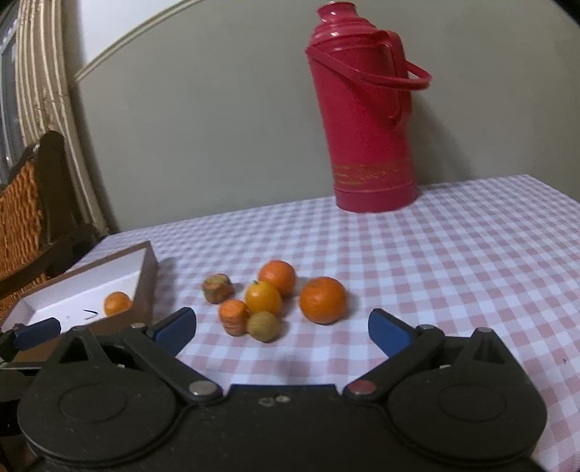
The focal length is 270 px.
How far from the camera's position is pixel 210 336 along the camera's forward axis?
0.788 ft

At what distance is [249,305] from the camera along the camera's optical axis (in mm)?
235

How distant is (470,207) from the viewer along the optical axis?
1.148 ft

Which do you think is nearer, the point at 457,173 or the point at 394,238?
the point at 394,238

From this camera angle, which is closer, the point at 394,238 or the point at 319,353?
the point at 319,353

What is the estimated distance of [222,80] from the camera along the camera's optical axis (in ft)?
1.648

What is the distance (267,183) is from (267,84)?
218 millimetres

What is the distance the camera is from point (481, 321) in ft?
0.556

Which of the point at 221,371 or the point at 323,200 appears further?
the point at 323,200

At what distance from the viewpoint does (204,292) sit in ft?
0.940

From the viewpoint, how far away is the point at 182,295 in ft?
1.047

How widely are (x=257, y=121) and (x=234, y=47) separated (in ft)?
0.601

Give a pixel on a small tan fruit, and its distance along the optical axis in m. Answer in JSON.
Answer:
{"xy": [264, 326], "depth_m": 0.210}

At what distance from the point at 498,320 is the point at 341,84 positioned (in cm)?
35.6

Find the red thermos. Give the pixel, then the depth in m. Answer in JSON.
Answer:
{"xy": [366, 120], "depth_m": 0.355}

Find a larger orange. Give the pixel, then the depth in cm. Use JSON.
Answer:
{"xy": [323, 300], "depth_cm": 21.2}

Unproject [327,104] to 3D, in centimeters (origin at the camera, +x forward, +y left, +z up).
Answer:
(38.2, -6.8, 22.2)

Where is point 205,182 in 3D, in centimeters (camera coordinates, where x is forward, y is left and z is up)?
(61.9, 18.7, 15.2)

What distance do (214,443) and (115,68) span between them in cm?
84.5

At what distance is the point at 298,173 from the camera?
1.849 feet
